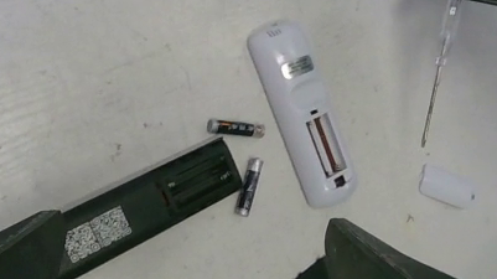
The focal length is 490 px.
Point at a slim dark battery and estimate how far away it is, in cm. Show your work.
Position in the image: (254, 165)
Edge pixels: (240, 215), (257, 159)
Span in pixels = √((257 − 240)² + (215 − 159)²) = 59 px
True span ≈ 4.2 cm
Depth = focal length × true span ÷ span in pixels = 490 × 4.2 ÷ 59 = 34.9 cm
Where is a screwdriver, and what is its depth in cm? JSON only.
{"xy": [453, 9], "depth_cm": 45.2}
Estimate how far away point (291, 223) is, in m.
0.37
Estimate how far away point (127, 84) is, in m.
0.32
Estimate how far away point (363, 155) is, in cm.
40.3
